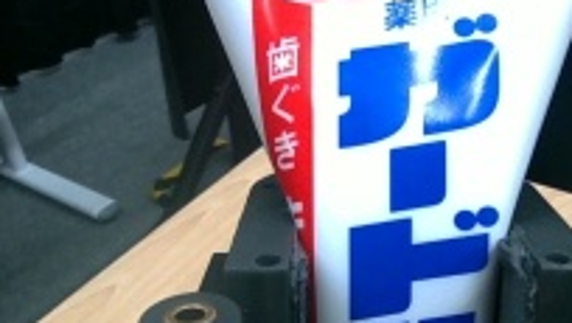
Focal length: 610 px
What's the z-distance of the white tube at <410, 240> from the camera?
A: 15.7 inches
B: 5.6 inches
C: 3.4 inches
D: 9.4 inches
C
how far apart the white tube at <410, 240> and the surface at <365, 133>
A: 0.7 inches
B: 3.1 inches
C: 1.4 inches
A
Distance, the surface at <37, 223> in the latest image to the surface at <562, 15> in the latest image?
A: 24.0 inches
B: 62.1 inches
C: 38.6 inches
B
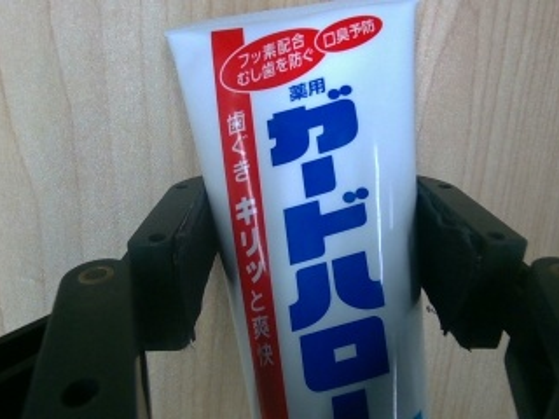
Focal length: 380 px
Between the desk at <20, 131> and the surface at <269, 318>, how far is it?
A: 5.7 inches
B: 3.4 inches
B
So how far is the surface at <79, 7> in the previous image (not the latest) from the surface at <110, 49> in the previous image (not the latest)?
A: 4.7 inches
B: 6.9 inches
B
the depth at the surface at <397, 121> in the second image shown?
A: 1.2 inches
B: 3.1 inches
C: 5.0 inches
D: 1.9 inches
B
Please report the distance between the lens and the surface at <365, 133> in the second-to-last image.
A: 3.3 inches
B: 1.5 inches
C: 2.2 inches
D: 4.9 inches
A
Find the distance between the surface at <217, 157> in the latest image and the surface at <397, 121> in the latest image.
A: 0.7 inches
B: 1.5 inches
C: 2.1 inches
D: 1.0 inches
B
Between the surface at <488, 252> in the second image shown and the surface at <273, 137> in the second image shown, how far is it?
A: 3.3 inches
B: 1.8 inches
B
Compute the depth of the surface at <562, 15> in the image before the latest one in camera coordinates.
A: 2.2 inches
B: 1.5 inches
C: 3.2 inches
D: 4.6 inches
C
